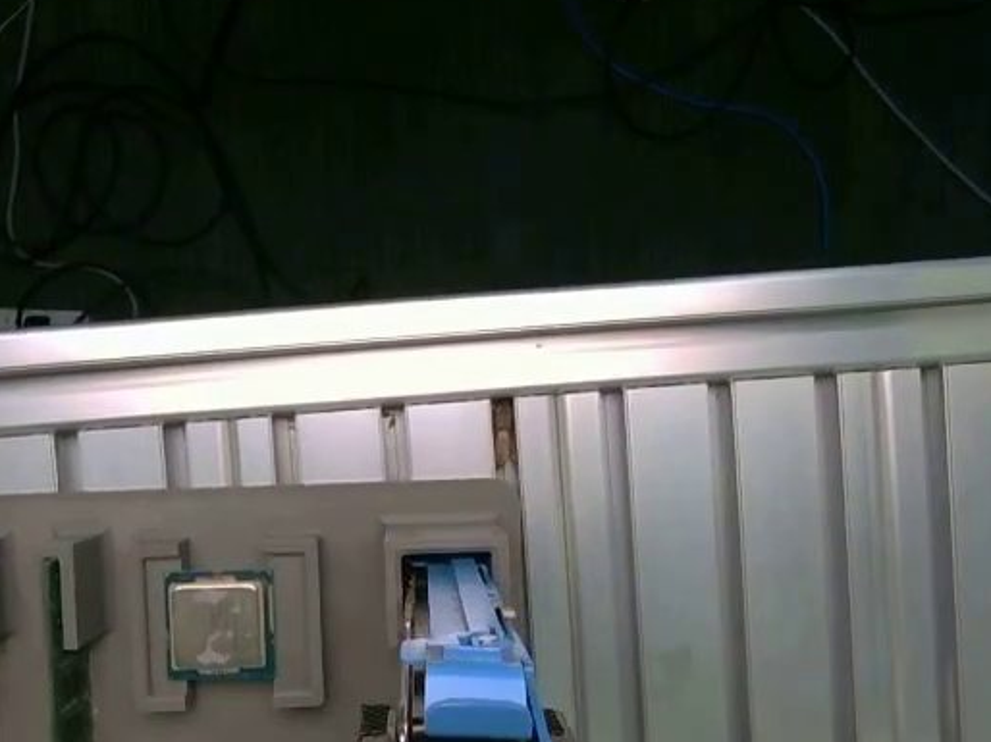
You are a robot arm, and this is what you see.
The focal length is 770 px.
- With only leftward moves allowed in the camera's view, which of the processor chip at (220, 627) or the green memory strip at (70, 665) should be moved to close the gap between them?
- The processor chip
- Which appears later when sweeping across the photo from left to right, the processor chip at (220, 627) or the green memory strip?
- The processor chip
